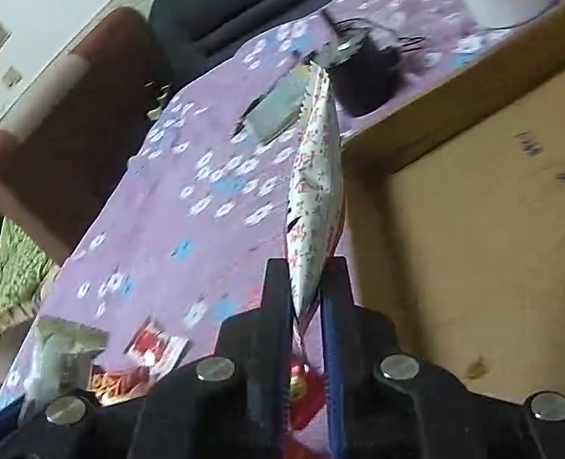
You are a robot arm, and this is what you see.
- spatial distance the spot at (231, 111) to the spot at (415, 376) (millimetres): 561
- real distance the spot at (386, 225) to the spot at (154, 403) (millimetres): 233
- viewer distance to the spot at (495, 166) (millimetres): 258
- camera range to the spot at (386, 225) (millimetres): 290
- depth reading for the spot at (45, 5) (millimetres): 1959
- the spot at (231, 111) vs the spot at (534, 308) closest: spot at (534, 308)
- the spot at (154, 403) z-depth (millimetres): 75
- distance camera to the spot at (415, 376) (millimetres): 80
